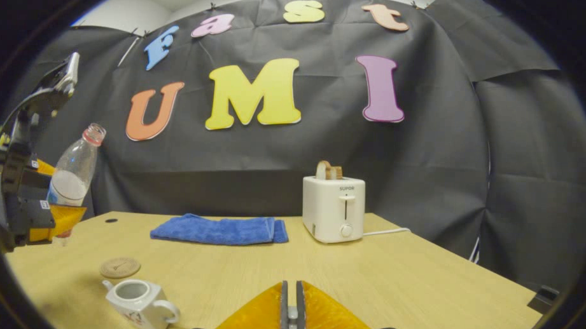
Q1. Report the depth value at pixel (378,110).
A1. 66.6 cm

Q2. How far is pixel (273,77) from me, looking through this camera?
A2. 74.6 cm

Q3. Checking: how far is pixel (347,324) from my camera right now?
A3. 6.8 cm

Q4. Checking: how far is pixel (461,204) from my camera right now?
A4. 58.0 cm

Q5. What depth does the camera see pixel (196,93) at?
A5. 79.4 cm

